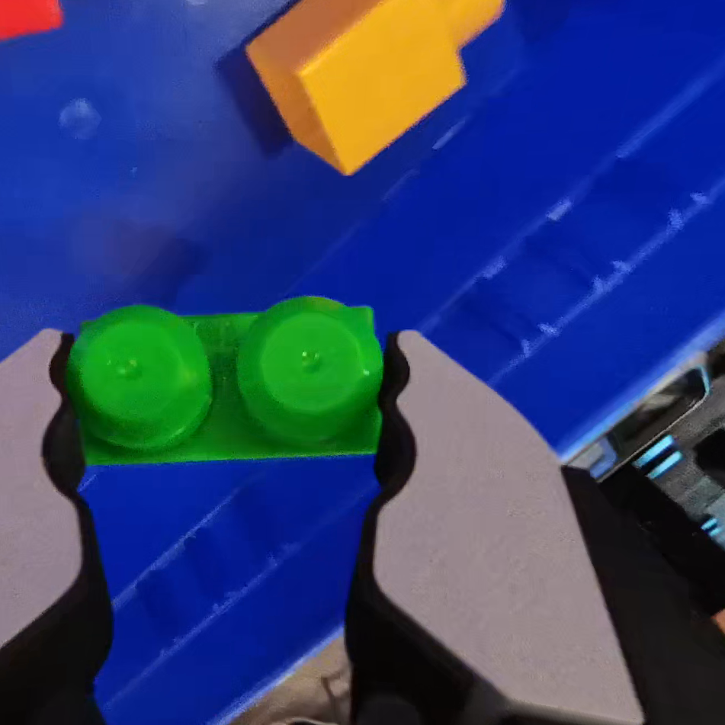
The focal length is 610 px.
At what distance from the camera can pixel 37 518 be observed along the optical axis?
72 millimetres

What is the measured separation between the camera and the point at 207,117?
6.57 inches

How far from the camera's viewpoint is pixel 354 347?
0.11 meters

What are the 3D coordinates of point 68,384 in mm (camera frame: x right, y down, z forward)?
(-55, 4, 105)

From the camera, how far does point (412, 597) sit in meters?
0.07

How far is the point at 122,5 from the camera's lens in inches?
5.52

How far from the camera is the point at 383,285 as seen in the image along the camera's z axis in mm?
203

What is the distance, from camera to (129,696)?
18.1cm

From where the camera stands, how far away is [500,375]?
0.582 ft

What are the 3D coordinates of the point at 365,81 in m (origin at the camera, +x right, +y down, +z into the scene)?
(-0.002, -0.067, 0.152)

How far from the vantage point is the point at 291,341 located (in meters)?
0.11
